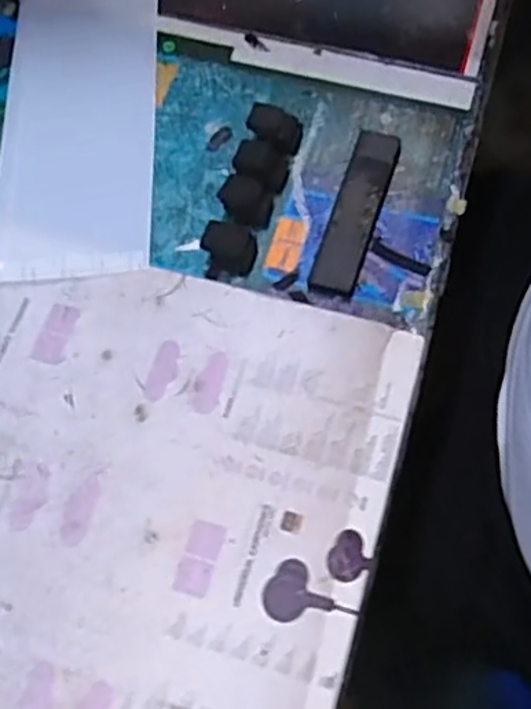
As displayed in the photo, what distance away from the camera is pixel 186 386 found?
18.17 inches

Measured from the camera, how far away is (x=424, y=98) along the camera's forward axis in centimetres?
52.0

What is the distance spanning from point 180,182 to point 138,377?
0.441 ft

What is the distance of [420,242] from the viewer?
1.578 ft

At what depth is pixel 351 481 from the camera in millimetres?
433

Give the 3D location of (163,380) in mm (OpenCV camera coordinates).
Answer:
(-59, 15, 464)

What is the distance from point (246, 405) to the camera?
1.485 feet

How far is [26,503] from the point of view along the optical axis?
449 mm

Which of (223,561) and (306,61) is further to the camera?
(306,61)

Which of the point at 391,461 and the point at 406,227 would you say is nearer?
the point at 391,461

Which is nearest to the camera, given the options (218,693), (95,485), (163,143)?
(218,693)

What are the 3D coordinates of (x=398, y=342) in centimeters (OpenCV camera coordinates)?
(7.8, -0.7, 45.5)

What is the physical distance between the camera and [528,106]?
4.129 feet

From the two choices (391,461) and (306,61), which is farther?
(306,61)

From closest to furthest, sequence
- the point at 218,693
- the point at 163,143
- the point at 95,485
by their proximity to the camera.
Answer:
the point at 218,693 < the point at 95,485 < the point at 163,143

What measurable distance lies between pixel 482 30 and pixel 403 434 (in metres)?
0.30

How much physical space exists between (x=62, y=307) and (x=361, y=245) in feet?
0.61

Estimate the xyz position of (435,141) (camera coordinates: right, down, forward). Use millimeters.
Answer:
(112, -141, 503)

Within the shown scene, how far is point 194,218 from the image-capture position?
1.644 feet

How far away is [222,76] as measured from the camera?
0.54m

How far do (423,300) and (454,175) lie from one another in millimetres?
95

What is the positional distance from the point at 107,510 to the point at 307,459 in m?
0.11
